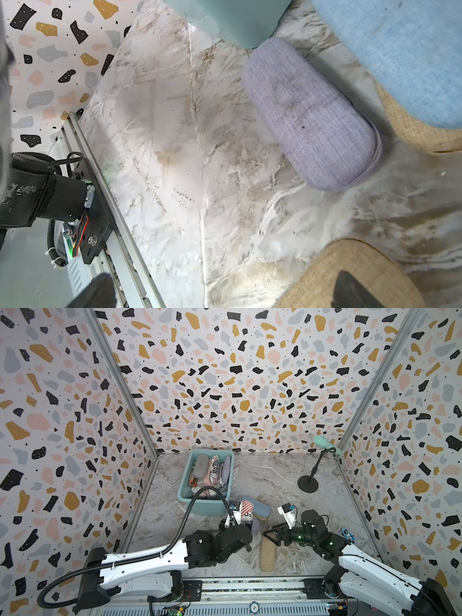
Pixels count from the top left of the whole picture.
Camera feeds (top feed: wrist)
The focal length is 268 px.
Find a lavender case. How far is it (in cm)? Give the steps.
Location: (309, 117)
Edge pixels: (279, 144), (336, 88)
Size in pixels = √((336 - 279)² + (144 - 88)²) = 80 px
Physical size ≈ 5.9 cm
Depth = focal length × physical size / size in pixels = 268 × 5.9 / 80 = 19.8 cm
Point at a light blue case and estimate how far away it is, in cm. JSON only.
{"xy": [427, 29], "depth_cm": 14.2}
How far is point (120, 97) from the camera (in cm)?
51.6
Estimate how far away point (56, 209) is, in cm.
39.9
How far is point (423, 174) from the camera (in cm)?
17.6
